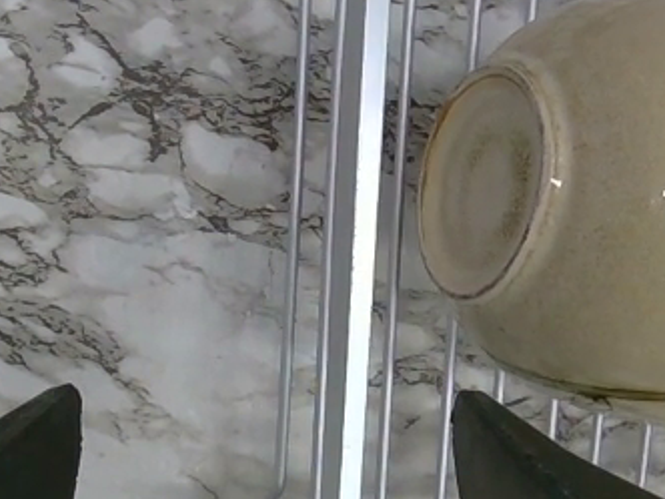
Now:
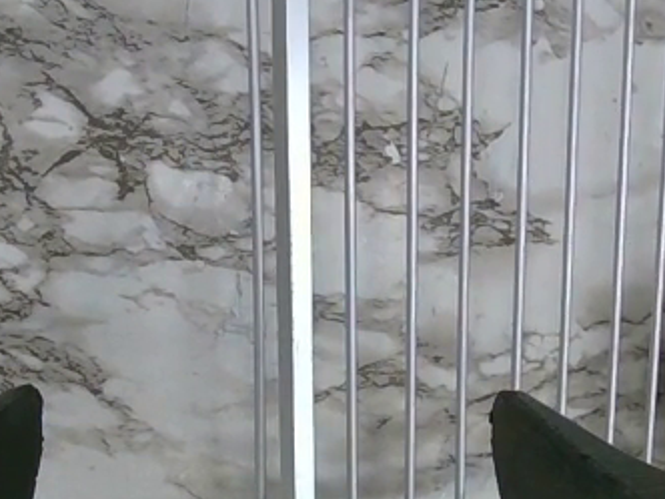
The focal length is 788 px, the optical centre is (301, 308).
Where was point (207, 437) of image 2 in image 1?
[227, 428]
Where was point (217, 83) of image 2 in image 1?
[261, 43]
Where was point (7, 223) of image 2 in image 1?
[26, 177]
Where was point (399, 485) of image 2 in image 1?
[425, 487]
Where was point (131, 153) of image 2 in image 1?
[166, 111]
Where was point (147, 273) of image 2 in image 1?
[174, 244]
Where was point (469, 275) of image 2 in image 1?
hidden
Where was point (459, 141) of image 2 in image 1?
hidden
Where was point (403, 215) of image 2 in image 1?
hidden
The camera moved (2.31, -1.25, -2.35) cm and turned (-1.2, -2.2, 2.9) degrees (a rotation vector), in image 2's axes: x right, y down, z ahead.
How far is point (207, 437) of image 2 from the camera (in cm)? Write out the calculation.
Match in image 1: (227, 428)
Lens distortion: small
Corrected for the turn = (227, 428) rotated by (1.2, 2.2, -2.9) degrees = (263, 414)
Disparity in x = 263 − 207 = 56 px
Pixels from centre = 263 − 301 = -38 px
Depth = (focal length × move right − pixels from centre × move ahead) / disparity = (788 × 2.31 − (-38) × (-2.35)) / 56 = (1820.28 − 89.3) / 56 = 1730.98 / 56 = 30.9 cm
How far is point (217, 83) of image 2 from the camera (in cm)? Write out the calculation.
Match in image 1: (261, 43)
Lens distortion: small
Corrected for the turn = (261, 43) rotated by (1.2, 2.2, -2.9) degrees = (277, 27)
Disparity in x = 277 − 217 = 60 px
Pixels from centre = 277 − 301 = -24 px
Depth = (focal length × move right − pixels from centre × move ahead) / disparity = (788 × 2.31 − (-24) × (-2.35)) / 60 = (1820.28 − 56.4) / 60 = 1763.88 / 60 = 29.4 cm
